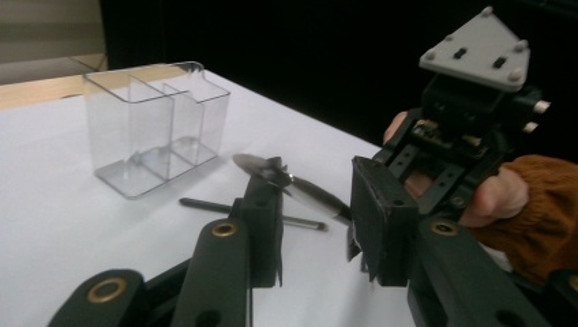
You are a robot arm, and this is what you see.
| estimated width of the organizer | 13.2 cm. |
